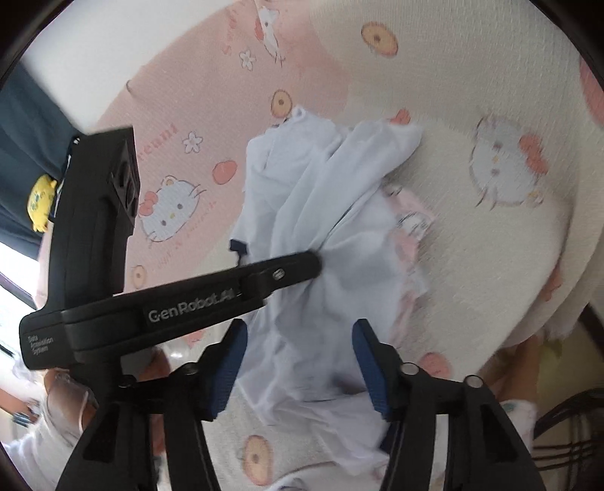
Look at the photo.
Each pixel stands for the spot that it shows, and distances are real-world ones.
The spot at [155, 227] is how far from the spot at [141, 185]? 12.4 centimetres
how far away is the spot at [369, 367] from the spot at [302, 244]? 10.3 centimetres
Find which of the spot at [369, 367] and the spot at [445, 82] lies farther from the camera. the spot at [445, 82]
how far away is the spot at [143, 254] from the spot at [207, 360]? 56.5 centimetres
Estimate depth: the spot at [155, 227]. 50.5 centimetres
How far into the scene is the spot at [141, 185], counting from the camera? 48.0 centimetres
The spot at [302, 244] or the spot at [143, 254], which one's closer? the spot at [302, 244]
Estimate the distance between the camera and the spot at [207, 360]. 8.2 centimetres
